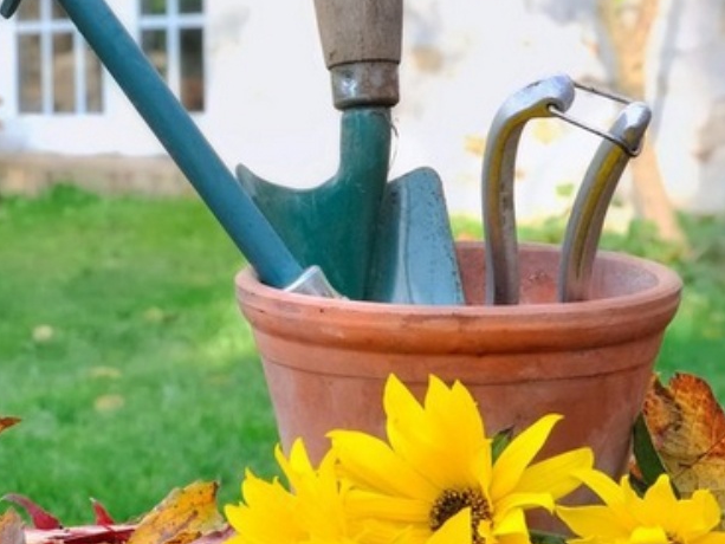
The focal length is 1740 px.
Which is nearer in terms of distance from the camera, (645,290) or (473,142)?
(645,290)

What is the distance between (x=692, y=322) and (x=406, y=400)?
11.7 ft

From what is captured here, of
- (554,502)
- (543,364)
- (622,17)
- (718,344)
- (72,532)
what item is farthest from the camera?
(622,17)

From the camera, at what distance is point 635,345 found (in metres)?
0.71

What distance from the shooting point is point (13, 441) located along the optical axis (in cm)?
290

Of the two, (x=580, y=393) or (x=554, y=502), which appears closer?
(x=554, y=502)

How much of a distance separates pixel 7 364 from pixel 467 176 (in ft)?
8.87

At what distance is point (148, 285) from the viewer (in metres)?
4.64

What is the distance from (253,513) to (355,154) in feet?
0.98

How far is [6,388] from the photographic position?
10.9 feet

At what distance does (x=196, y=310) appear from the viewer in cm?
426

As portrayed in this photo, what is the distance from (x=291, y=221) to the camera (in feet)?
2.71

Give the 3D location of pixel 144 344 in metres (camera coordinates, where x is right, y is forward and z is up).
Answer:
(-0.48, 3.84, -0.16)

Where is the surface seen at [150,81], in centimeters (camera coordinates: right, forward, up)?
(-9, 75, 8)

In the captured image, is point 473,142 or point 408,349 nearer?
point 408,349

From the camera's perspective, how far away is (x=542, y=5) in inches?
232

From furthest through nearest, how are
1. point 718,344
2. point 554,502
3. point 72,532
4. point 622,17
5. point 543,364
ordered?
point 622,17 > point 718,344 > point 72,532 > point 543,364 > point 554,502

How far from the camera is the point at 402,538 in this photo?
545 mm

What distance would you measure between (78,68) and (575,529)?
22.3 feet

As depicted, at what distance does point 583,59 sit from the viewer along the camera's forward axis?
5.84 metres

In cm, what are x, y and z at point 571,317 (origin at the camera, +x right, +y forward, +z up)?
(8, 68, -2)

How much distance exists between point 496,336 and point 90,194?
6.04 m

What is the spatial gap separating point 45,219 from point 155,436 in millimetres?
3254
